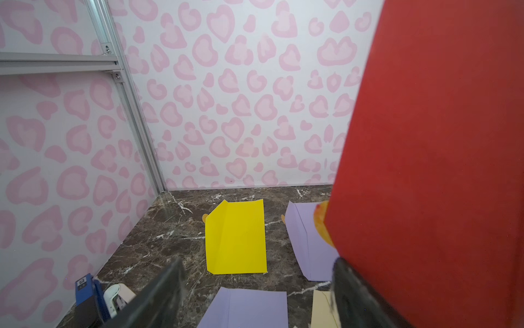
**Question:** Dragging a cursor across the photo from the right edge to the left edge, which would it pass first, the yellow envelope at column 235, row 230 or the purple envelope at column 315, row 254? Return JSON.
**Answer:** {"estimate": "the purple envelope"}

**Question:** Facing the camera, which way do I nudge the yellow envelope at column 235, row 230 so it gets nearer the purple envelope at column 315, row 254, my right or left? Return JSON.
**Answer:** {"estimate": "left"}

